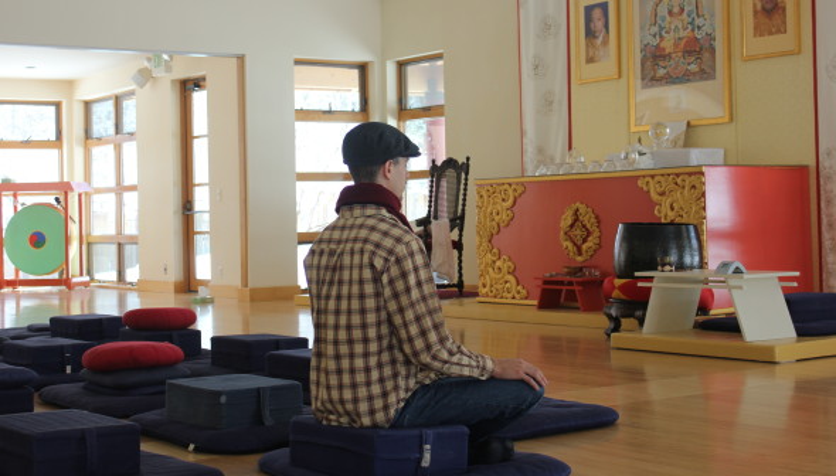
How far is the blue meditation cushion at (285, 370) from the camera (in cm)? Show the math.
Edge pixels: (305, 348), (305, 404)
Physical size ≈ 24.7 cm
Size in the image = 404 - 348 = 56 px
Focal length ≈ 1150 px
Depth = focal length × physical size / size in the image = 1150 × 24.7 / 56 = 507.2 cm
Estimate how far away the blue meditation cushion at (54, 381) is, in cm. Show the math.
Edge pixels: (33, 387), (79, 376)
Physical size ≈ 22.8 cm
Size in the image = √((79 - 33)² + (387 - 376)²) = 47 px
Depth = focal length × physical size / size in the image = 1150 × 22.8 / 47 = 557.9 cm
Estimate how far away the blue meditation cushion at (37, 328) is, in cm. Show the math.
Edge pixels: (26, 328), (50, 327)
Physical size ≈ 15.3 cm
Size in the image = √((50 - 26)² + (328 - 327)²) = 24 px
Depth = focal length × physical size / size in the image = 1150 × 15.3 / 24 = 733.1 cm
